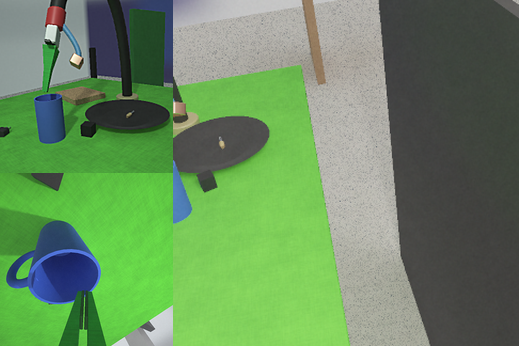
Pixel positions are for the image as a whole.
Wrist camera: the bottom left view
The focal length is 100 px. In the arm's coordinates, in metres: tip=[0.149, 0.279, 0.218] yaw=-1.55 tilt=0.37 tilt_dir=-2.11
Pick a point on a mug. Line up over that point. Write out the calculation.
Mug: at (57, 269)
Spot straight below the gripper: (66, 242)
Error right in the picture ≈ -0.022 m
Error up in the picture ≈ -0.029 m
Picture right, in the arm's axes = (cos(yaw), sin(yaw)) = (cos(-1.55), sin(-1.55)) = (0.021, -1.000)
Picture up, in the arm's axes = (-sin(yaw), cos(yaw)) = (1.000, 0.021)
Move = error right · picture right + error up · picture up = -0.022 · (0.021, -1.000) + (-0.029) · (1.000, 0.021) = (-0.029, 0.021) m
Target = tip + move = (0.149, 0.279) + (-0.029, 0.021) = (0.120, 0.300) m
Length of the move = √((-0.029)² + 0.021²) = 0.036 m
Already lined up (within 0.02 m)? 0.036 ≥ 0.02, so no
